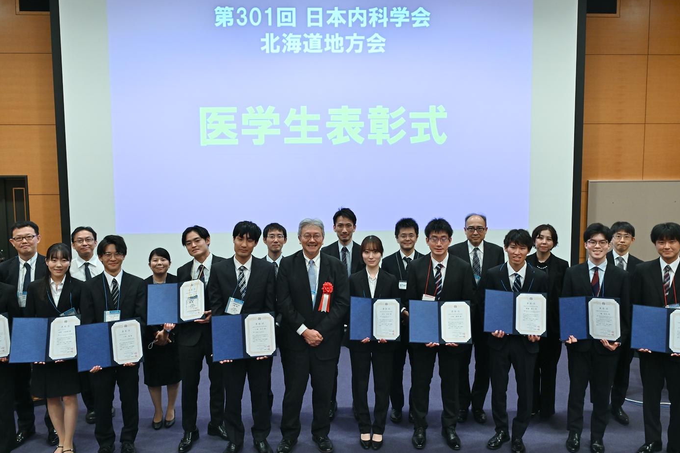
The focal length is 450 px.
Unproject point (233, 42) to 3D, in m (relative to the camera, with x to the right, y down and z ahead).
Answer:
(-1.21, -2.10, 5.00)

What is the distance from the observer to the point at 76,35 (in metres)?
4.83

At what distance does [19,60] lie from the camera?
17.9 ft

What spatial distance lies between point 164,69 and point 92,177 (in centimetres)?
148

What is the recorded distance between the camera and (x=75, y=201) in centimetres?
498

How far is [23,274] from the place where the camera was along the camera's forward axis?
3397 millimetres

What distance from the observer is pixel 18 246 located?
338cm

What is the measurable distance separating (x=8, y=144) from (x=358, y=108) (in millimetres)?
4477

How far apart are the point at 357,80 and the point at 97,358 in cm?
385

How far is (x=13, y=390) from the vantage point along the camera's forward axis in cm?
307

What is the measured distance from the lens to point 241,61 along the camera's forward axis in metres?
5.03

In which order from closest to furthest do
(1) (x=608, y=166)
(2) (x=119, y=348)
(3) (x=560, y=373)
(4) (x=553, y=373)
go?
(2) (x=119, y=348)
(4) (x=553, y=373)
(3) (x=560, y=373)
(1) (x=608, y=166)

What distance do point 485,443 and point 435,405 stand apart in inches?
27.3

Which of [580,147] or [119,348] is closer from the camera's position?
[119,348]

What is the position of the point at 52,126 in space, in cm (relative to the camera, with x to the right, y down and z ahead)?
(-369, -129, 556)

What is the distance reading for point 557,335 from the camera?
11.4 feet

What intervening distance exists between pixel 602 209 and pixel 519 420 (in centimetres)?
400

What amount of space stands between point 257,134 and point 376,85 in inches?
58.3

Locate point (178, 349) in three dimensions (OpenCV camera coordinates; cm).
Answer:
(-125, 95, 344)

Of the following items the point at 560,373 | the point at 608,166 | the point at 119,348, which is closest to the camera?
the point at 119,348

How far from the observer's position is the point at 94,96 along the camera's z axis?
4.92 meters

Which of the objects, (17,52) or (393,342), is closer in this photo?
(393,342)

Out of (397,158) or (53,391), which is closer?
(53,391)
